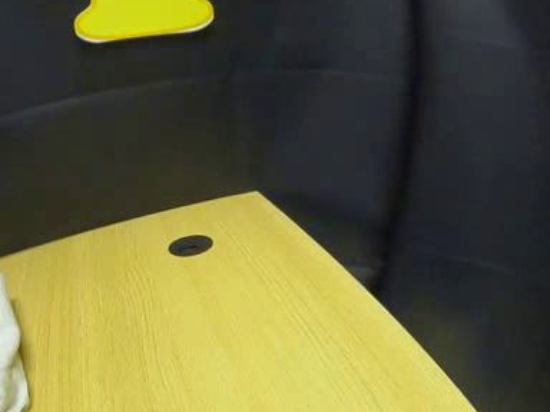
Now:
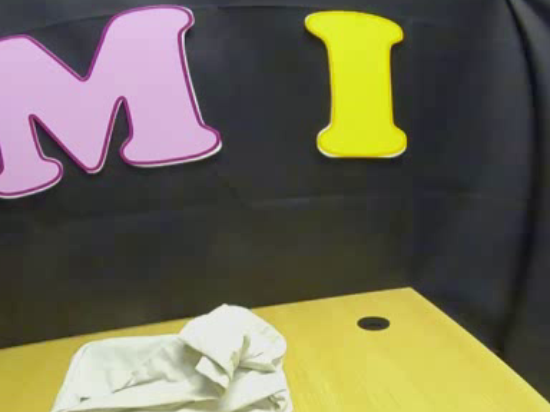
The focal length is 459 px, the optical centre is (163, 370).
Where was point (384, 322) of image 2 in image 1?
[205, 243]
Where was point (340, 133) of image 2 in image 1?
[107, 13]
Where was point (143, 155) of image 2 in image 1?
out of view
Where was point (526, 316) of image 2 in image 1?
[414, 218]
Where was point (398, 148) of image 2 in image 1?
[201, 19]
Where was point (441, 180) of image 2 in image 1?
[277, 58]
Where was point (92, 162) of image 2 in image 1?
out of view
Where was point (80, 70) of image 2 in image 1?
out of view
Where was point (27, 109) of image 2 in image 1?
out of view
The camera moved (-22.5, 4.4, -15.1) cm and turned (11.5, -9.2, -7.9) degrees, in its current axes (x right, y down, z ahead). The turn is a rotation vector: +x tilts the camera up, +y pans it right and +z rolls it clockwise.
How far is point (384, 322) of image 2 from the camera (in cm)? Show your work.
Match in image 1: (205, 243)
Lens distortion: too large to triangulate
Depth ≈ 71.9 cm
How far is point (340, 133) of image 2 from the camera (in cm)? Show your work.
Match in image 1: (107, 13)
Lens distortion: too large to triangulate
Depth ≈ 61.8 cm
